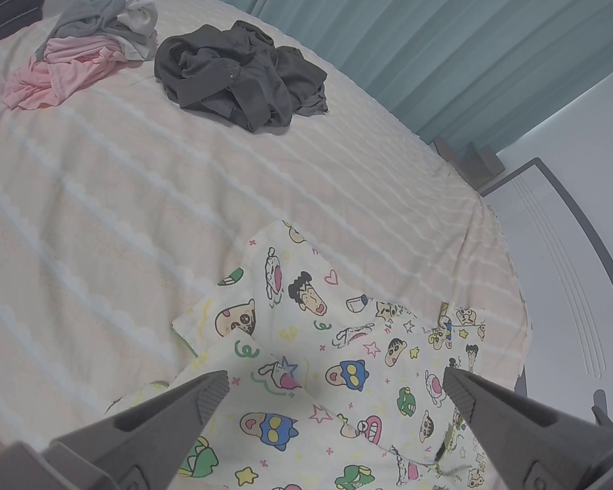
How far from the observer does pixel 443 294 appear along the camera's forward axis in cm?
44.6

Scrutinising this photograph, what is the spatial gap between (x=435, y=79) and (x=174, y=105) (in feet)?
4.425

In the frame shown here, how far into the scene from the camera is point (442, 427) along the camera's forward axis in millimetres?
266

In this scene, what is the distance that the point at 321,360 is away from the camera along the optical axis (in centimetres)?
24.3

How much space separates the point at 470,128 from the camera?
119.1cm

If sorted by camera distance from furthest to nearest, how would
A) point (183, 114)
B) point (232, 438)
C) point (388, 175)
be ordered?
point (388, 175)
point (183, 114)
point (232, 438)

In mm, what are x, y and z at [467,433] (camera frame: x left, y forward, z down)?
(-304, 286, 365)

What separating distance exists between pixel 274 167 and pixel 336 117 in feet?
1.229

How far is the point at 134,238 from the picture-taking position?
0.223 m

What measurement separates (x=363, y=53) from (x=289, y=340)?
4.717 feet

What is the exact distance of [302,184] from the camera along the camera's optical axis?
0.396 metres

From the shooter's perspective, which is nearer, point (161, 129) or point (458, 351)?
point (161, 129)

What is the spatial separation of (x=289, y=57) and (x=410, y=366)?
0.664m

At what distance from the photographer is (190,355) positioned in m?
0.199

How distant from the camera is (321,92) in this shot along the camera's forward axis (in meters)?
0.524

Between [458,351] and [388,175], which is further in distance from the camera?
[388,175]

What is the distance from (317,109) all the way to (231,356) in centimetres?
60.1

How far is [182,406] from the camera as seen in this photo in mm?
60

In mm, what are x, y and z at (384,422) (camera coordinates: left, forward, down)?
(-98, 236, 234)

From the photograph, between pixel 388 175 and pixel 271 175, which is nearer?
pixel 271 175

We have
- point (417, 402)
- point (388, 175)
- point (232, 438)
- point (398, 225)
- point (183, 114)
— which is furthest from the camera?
point (388, 175)

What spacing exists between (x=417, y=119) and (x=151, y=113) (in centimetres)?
143.4

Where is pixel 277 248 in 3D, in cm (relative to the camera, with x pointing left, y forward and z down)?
(3.6, 29.0, 0.4)
